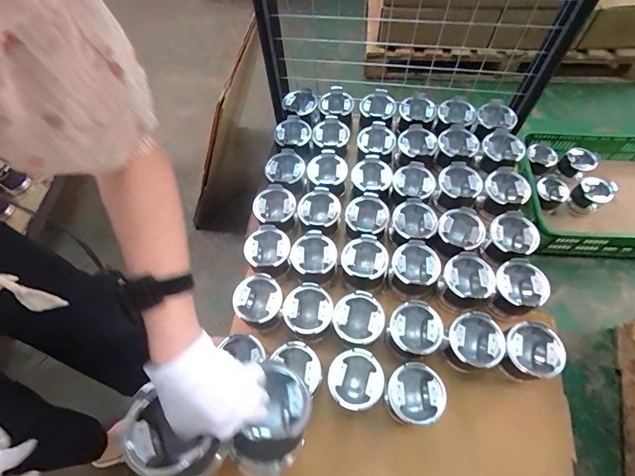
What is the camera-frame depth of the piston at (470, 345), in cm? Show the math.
Edges: (443, 350), (505, 349)
True size parallel to the image plane: about 12.1 cm
Size in the image = sqrt((505 - 443)^2 + (350 - 349)^2) = 62 px
Focal length: about 350 px
Depth = focal length * true size / size in the image = 350 * 12.1 / 62 = 68.3 cm
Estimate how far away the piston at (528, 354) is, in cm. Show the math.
Edges: (499, 363), (566, 363)
True size parallel to the image plane: about 13.0 cm
Size in the image = 566 - 499 = 67 px
Depth = focal length * true size / size in the image = 350 * 13.0 / 67 = 67.9 cm
